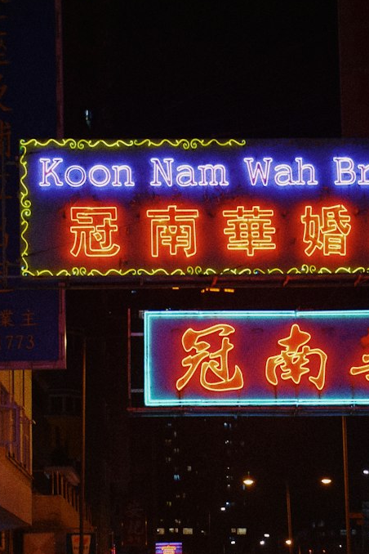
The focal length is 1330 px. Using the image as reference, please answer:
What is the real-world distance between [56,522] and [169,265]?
29004mm

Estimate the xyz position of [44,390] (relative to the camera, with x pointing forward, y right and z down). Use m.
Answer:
(53.02, -5.57, 4.49)

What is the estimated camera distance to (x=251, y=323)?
66.5 feet

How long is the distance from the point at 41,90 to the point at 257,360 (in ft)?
23.2

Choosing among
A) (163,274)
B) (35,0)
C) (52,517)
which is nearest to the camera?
(163,274)

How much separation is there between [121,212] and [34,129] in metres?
4.86

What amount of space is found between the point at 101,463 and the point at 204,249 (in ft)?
200

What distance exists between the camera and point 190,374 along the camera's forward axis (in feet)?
65.7

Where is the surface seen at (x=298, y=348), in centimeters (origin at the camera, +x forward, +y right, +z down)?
(2013, 172, 108)

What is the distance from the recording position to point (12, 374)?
3498 cm

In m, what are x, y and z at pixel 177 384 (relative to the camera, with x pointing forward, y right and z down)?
(19.97, -0.11, 1.61)

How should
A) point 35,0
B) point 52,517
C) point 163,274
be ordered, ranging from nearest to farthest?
point 163,274 → point 35,0 → point 52,517

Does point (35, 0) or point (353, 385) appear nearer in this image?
point (353, 385)

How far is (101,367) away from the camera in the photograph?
7974 cm

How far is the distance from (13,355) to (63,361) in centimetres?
89

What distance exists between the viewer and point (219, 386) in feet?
65.3

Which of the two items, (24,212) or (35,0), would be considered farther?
(35,0)

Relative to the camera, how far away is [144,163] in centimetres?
1991

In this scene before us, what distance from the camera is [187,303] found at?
3442 cm

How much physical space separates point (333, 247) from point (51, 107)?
7.02 metres

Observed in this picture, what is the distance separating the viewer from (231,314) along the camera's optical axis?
66.7 ft

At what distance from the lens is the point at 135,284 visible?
1924 cm

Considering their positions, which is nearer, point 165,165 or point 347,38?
point 165,165
